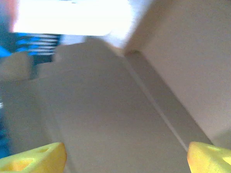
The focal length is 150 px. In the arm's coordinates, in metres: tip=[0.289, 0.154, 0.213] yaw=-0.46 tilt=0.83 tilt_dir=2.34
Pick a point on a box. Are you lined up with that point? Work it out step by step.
Box: at (116, 115)
Spot straight below the gripper: (221, 96)
Error right in the picture ≈ -0.111 m
Error up in the picture ≈ -0.028 m
Picture right, in the arm's axes = (cos(yaw), sin(yaw)) = (cos(-0.46), sin(-0.46)) = (0.896, -0.444)
Picture up, in the arm's axes = (-sin(yaw), cos(yaw)) = (0.444, 0.896)
Move = error right × picture right + error up × picture up = -0.111 × (0.896, -0.444) + (-0.028) × (0.444, 0.896) = (-0.112, 0.024) m
Goal = tip + move = (0.289, 0.154) + (-0.112, 0.024) = (0.177, 0.178) m
Length of the move = √((-0.112)² + 0.024²) = 0.115 m
Lined up (within 0.02 m)? 0.115 ≥ 0.02, so no
